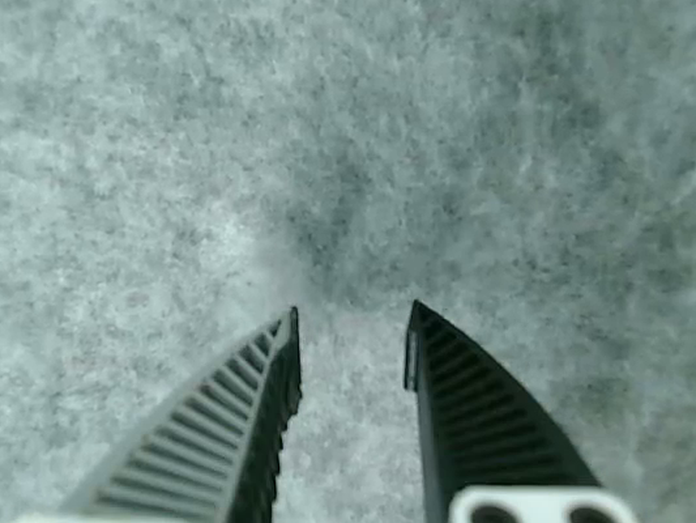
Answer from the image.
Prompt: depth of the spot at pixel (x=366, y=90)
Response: 4.3 inches

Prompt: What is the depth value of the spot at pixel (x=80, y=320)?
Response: 4.8 inches

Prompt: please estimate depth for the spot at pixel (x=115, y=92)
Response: 4.2 inches

